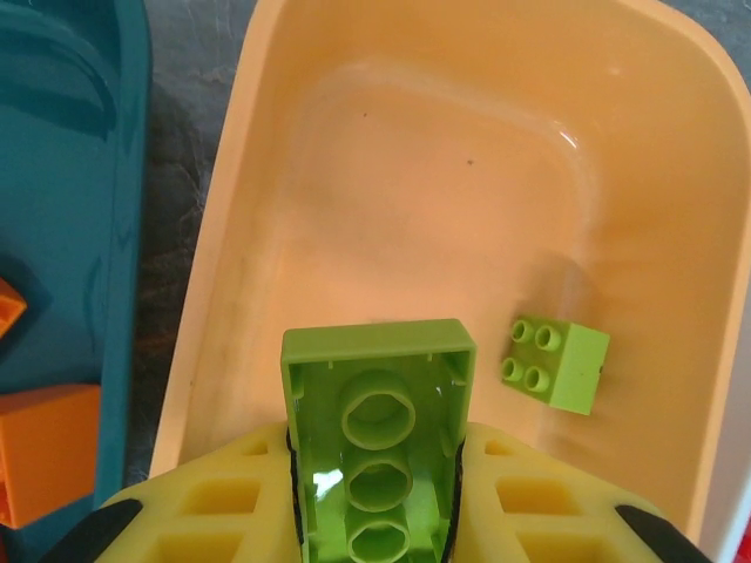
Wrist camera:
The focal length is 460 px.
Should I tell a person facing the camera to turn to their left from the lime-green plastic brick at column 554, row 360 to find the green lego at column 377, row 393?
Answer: no
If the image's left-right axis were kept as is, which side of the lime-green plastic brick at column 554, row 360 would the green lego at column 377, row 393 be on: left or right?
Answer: left
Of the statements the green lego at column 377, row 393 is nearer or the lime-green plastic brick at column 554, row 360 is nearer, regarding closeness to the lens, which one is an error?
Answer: the lime-green plastic brick is nearer
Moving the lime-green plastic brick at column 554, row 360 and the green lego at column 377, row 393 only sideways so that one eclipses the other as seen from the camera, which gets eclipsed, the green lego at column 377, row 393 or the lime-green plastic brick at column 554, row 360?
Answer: the lime-green plastic brick
